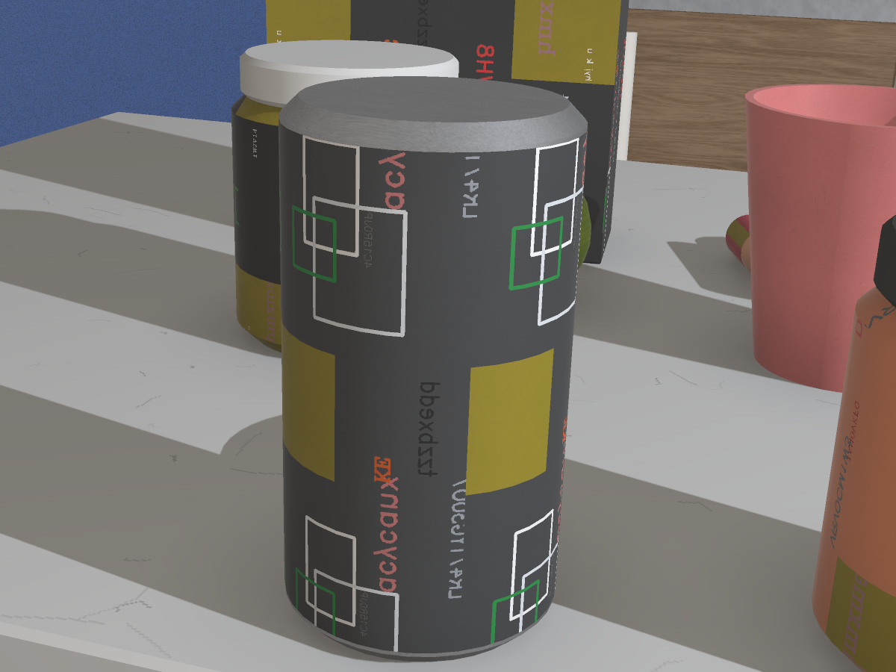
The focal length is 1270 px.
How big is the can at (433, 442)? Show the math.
True span ≈ 13.1 cm
Opposite edges: (433, 77), (433, 661)
Apparent span = 661 - 77 = 584 px
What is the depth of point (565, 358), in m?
0.278
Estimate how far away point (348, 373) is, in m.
0.262
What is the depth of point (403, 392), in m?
0.259
